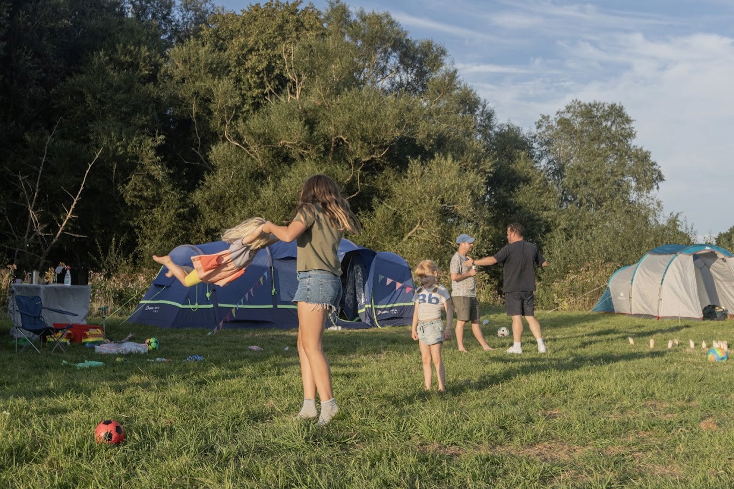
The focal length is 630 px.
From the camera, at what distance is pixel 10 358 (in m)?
7.23

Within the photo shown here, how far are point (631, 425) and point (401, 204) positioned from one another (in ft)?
52.0

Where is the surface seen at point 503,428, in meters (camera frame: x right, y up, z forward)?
(0.86, -1.16, 4.01)

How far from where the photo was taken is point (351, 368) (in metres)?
6.60

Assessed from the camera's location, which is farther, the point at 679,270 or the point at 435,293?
the point at 679,270

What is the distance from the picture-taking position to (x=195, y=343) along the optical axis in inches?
362

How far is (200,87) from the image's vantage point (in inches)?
784

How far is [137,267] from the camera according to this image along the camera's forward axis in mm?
18469

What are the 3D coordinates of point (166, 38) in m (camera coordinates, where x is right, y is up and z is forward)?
(-7.73, 7.94, 24.50)

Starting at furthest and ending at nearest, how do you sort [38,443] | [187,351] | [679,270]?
[679,270] > [187,351] > [38,443]

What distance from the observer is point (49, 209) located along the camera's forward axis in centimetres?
1781

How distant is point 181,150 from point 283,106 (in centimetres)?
379

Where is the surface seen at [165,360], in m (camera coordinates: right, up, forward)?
(-2.27, -1.30, 7.13)

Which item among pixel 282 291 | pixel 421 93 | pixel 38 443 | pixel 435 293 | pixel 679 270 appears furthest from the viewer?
pixel 421 93

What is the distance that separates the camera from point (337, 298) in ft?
13.3

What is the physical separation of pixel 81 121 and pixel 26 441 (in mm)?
16715

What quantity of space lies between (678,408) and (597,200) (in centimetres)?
2718

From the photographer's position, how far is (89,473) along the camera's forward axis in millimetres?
3090

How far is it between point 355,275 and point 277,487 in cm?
1054

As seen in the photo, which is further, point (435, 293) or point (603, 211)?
point (603, 211)

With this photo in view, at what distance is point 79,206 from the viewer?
58.2 ft

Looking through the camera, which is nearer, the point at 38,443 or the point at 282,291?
the point at 38,443

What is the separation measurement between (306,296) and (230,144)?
1680cm
